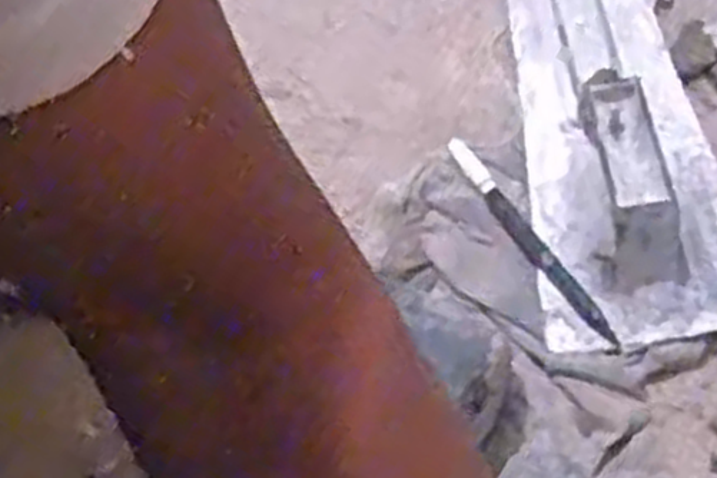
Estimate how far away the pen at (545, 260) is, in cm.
60.8
